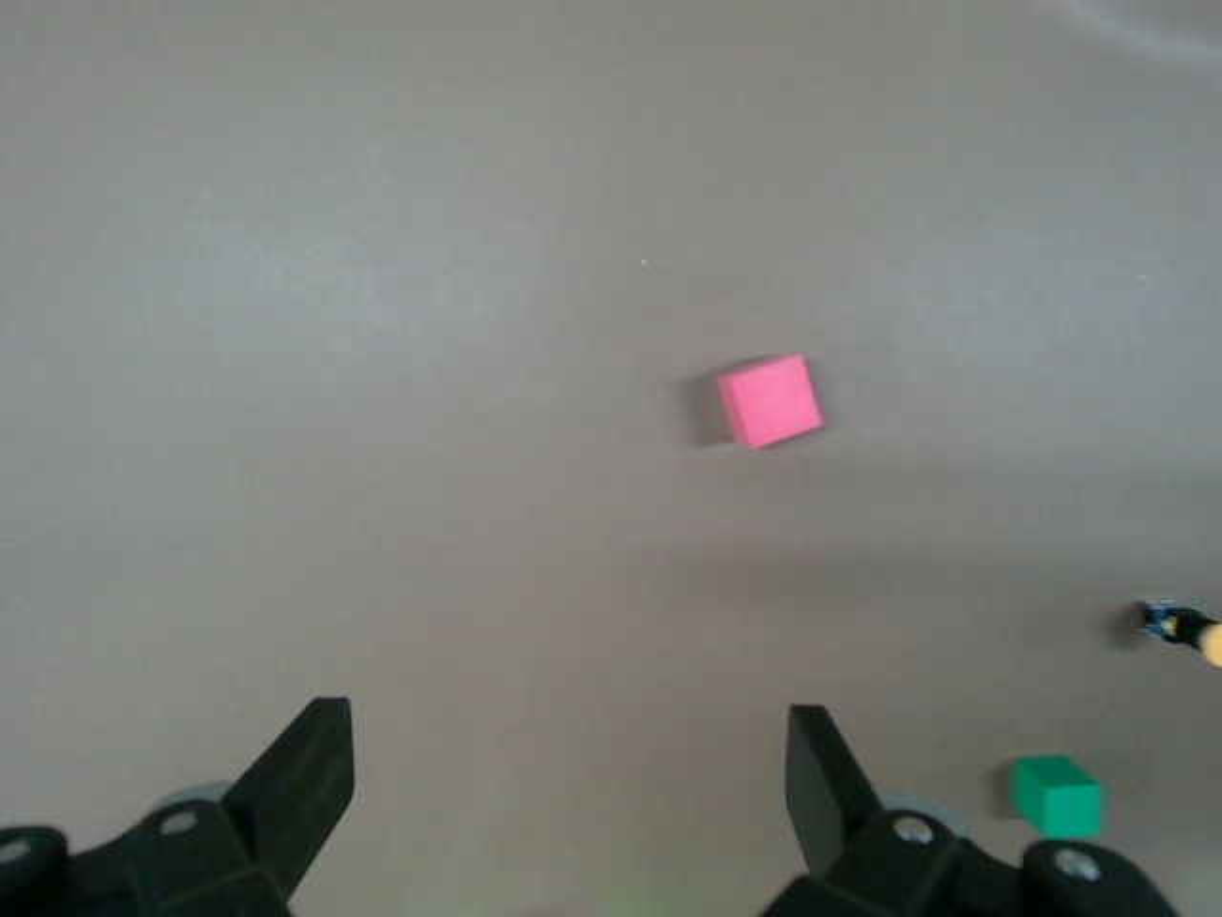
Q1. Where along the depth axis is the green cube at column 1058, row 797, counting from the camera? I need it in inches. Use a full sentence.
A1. From the viewpoint of this photo, the green cube at column 1058, row 797 is 25.6in away.

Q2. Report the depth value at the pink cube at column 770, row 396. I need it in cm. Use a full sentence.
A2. The pink cube at column 770, row 396 is at a depth of 58.1cm.

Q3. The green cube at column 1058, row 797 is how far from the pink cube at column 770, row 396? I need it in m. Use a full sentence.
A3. Between the pink cube at column 770, row 396 and the green cube at column 1058, row 797, the distance is 0.447m.

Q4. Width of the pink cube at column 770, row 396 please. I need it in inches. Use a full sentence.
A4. From the image, the width of the pink cube at column 770, row 396 is estimated at 2.7in.

